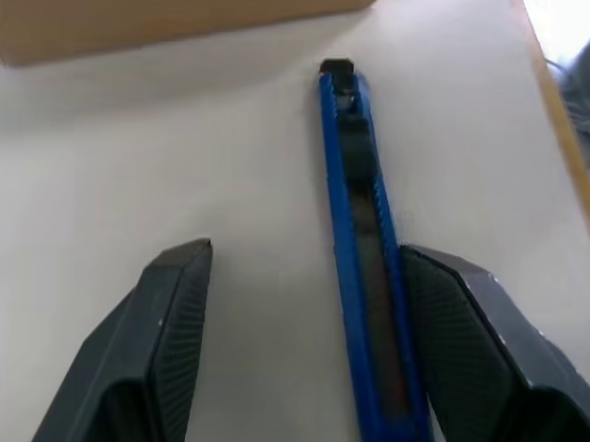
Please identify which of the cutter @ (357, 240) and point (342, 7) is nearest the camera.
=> cutter @ (357, 240)
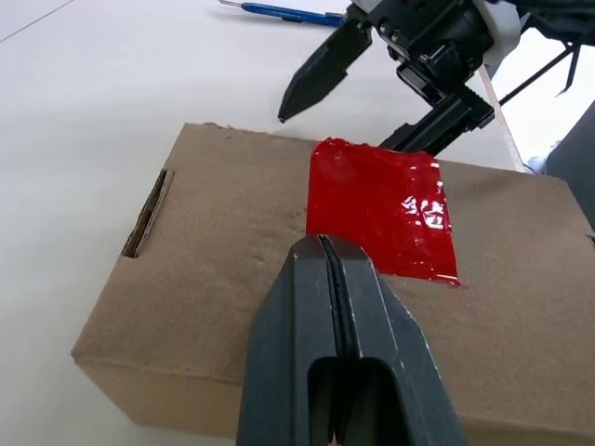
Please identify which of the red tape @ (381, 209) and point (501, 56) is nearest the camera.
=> red tape @ (381, 209)
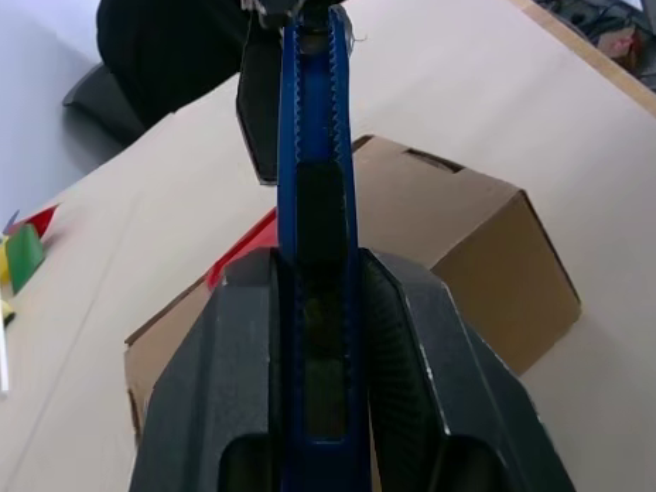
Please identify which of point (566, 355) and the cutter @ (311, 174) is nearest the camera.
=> cutter @ (311, 174)
